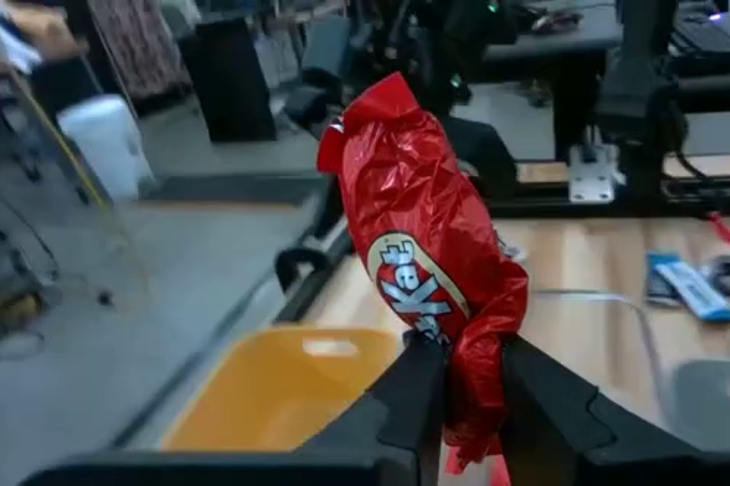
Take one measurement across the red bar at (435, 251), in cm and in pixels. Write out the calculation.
True size: about 7.0 cm
Edge pixels: (363, 95), (503, 395)
Size in the image = sqrt((503 - 363)^2 + (395 - 95)^2) = 331 px
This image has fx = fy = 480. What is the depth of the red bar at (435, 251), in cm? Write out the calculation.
Distance = focal length * true size / size in the image = 480 * 7.0 / 331 = 10.2 cm
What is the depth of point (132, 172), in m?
3.607
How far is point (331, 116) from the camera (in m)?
0.340
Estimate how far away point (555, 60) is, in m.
0.820
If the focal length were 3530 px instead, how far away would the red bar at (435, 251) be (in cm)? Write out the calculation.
Distance = focal length * true size / size in the image = 3530 * 7.0 / 331 = 74.7 cm
